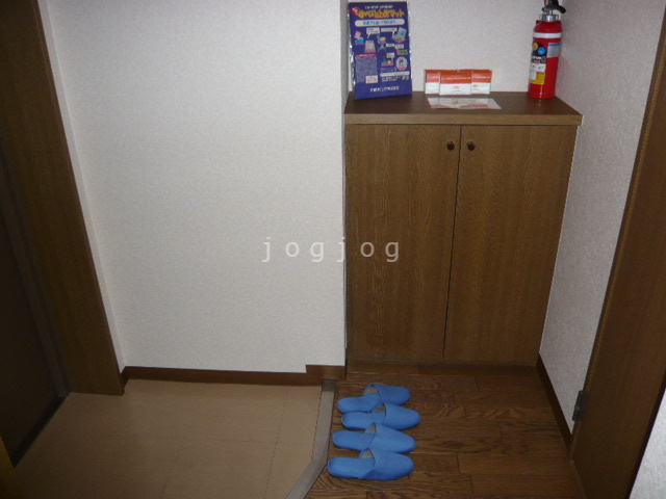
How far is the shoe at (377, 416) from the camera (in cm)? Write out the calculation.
Opposite edges: (342, 416), (421, 417)
Real size across the line of sight: about 26.1 cm
Size in the image = sqrt((421 - 342)^2 + (417 - 416)^2) = 79 px
Focal length: about 540 px
Depth = focal length * real size / size in the image = 540 * 26.1 / 79 = 178.4 cm
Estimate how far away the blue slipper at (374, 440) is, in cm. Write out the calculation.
Opposite edges: (331, 437), (416, 442)
Real size across the line of sight: about 26.6 cm
Size in the image = sqrt((416 - 331)^2 + (442 - 437)^2) = 85 px
Depth = focal length * real size / size in the image = 540 * 26.6 / 85 = 169.0 cm
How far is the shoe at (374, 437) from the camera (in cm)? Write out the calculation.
Opposite edges: (331, 437), (416, 441)
Real size across the line of sight: about 26.6 cm
Size in the image = sqrt((416 - 331)^2 + (441 - 437)^2) = 85 px
Depth = focal length * real size / size in the image = 540 * 26.6 / 85 = 169.0 cm
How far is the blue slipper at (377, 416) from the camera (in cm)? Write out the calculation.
Opposite edges: (342, 416), (421, 417)
Real size across the line of sight: about 26.1 cm
Size in the image = sqrt((421 - 342)^2 + (417 - 416)^2) = 79 px
Depth = focal length * real size / size in the image = 540 * 26.1 / 79 = 178.4 cm
